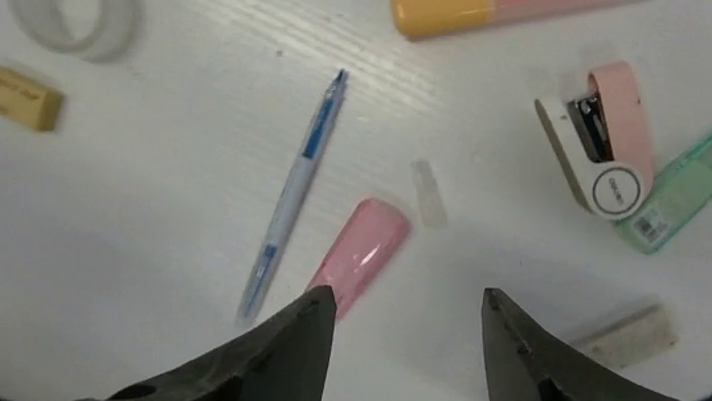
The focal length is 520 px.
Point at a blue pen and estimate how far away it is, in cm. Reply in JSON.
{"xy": [301, 176], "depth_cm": 25.8}
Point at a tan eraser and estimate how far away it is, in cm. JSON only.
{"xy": [21, 98], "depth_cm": 25.5}
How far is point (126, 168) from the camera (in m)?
0.270
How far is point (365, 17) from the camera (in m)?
0.246
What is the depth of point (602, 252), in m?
0.259
